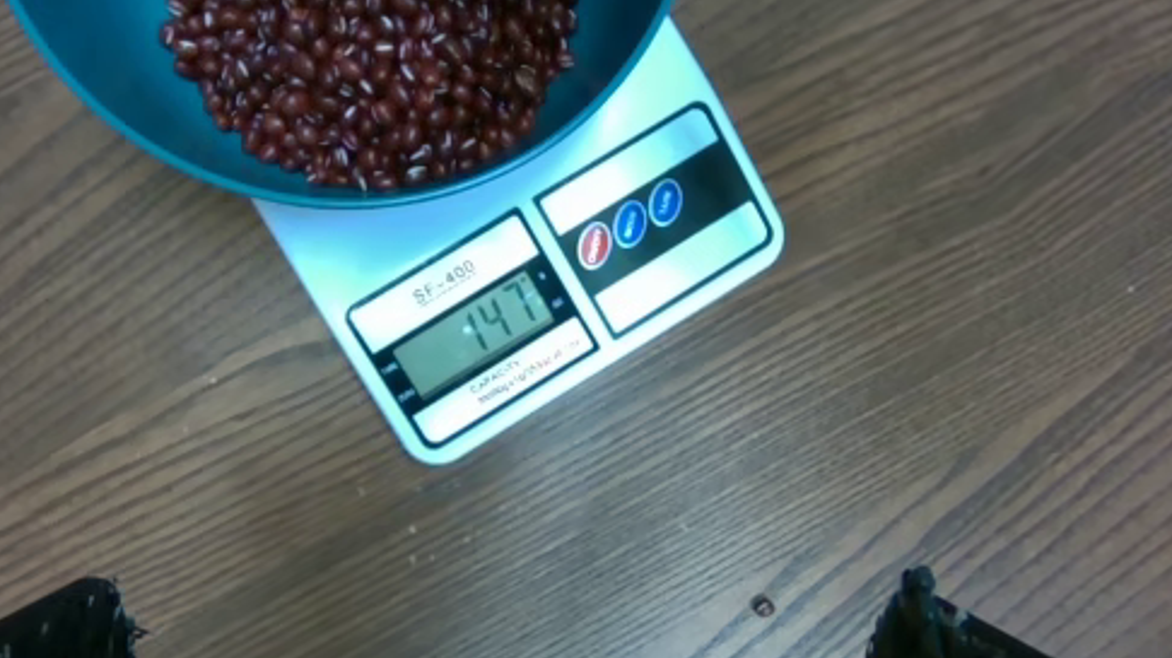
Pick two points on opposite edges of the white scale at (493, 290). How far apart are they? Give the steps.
Actual size ≈ 15.2 cm
Edges: (337, 341), (722, 111)
Apparent size = √((722 - 337)² + (341 - 111)²) = 448 px
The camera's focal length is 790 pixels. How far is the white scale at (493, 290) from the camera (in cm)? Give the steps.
Depth = focal length × actual size / apparent size = 790 × 15.2 / 448 = 26.8 cm
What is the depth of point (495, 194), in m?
0.26
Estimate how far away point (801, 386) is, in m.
0.29
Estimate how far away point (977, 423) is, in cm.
29.4
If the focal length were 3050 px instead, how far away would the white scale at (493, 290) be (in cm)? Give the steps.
Depth = focal length × actual size / apparent size = 3050 × 15.2 / 448 = 103.5 cm
